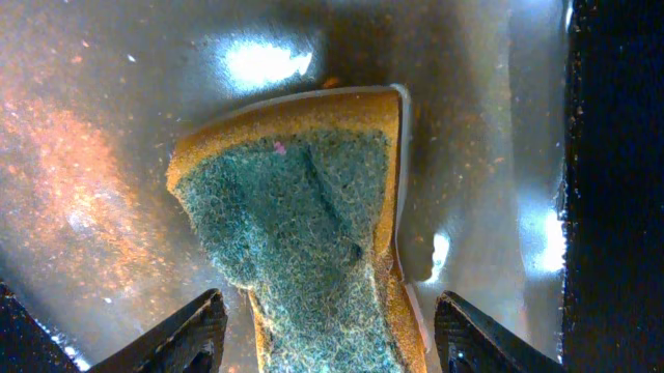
Question: Please report the distance between the lens and the spot at pixel (294, 65). Use a full sentence.
Answer: From the viewpoint of this photo, the spot at pixel (294, 65) is 8.1 centimeters away.

Question: I need to know: is the spot at pixel (504, 108) over 11 centimeters from the camera? Reply YES or NO.
Answer: NO

Question: How far off is the spot at pixel (441, 249) from whoever took this picture? Use a full sentence.
Answer: Looking through the camera, the spot at pixel (441, 249) is about 10.3 centimeters away.

Question: Quick one: depth of the spot at pixel (496, 165)? Use a full sentence.
Answer: In this image, the depth of the spot at pixel (496, 165) is roughly 9.1 centimeters.

Question: Between the spot at pixel (441, 249) and the spot at pixel (504, 108), what's the distance? Use a full sentence.
Answer: In the real scene, the spot at pixel (441, 249) and the spot at pixel (504, 108) are separated by 4.4 centimeters, point to point.

